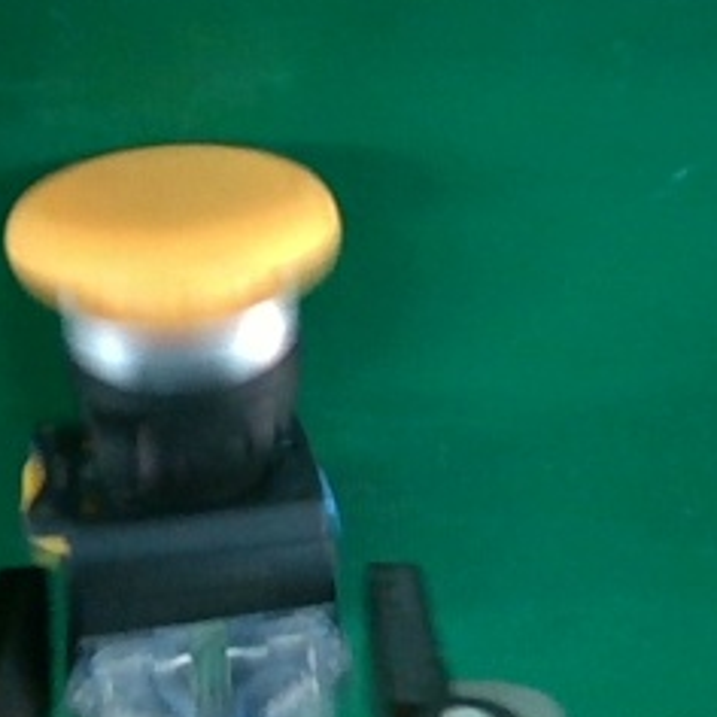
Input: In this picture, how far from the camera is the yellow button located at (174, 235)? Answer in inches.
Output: 4.9 inches
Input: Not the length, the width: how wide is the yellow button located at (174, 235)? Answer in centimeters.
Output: 3.7 centimeters
